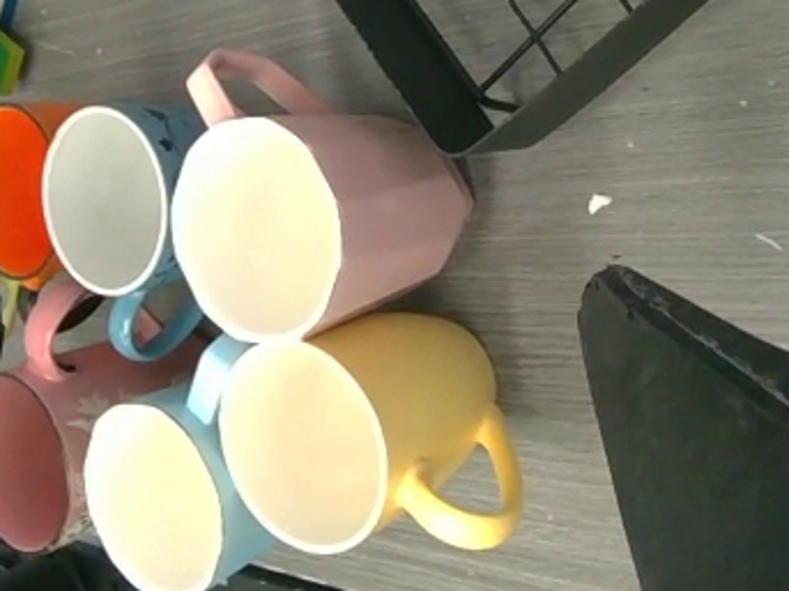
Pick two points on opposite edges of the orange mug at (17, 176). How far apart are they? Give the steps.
Real size ~ 9.3 cm
Edges: (4, 275), (28, 102)
Apparent size = sqrt((28 - 4)**2 + (275 - 102)**2) = 175 px
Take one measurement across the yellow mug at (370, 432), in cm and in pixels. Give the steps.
Real size ~ 11.4 cm
Edges: (222, 437), (504, 429)
Apparent size = sqrt((504 - 222)**2 + (437 - 429)**2) = 282 px
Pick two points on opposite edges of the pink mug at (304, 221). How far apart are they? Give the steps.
Real size ~ 10.6 cm
Edges: (182, 168), (430, 277)
Apparent size = sqrt((430 - 182)**2 + (277 - 168)**2) = 271 px
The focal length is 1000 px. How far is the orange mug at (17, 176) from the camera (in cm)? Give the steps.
Depth = focal length * real size / apparent size = 1000 * 9.3 / 175 = 53.1 cm
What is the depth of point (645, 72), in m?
0.382
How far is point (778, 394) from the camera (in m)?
0.093
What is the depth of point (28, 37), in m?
0.618
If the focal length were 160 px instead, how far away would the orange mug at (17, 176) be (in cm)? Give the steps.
Depth = focal length * real size / apparent size = 160 * 9.3 / 175 = 8.5 cm
